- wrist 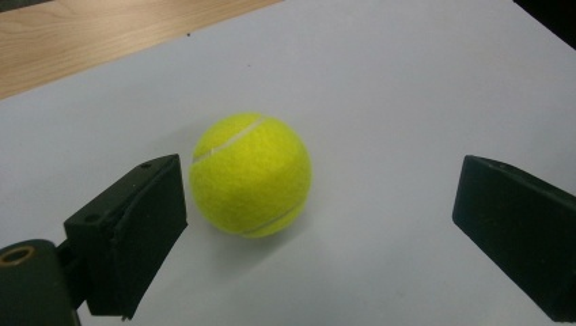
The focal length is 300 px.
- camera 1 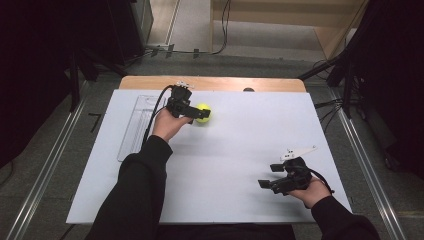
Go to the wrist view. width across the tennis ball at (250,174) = 5.9 centimetres
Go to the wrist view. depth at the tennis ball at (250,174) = 13.2 centimetres
